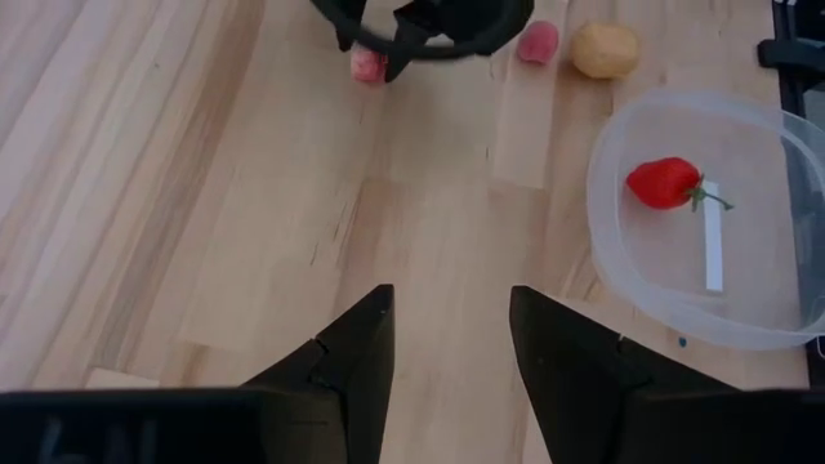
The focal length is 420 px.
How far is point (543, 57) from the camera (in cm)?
35.1
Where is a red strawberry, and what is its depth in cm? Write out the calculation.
Location: (665, 179)
Edges: (679, 159), (679, 205)
Apparent size = 205 − 159 = 46 px
Physical size ≈ 3.2 cm
Depth = focal length × physical size ÷ apparent size = 420 × 3.2 ÷ 46 = 29.2 cm
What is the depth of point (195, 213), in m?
0.29
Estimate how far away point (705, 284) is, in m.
0.31
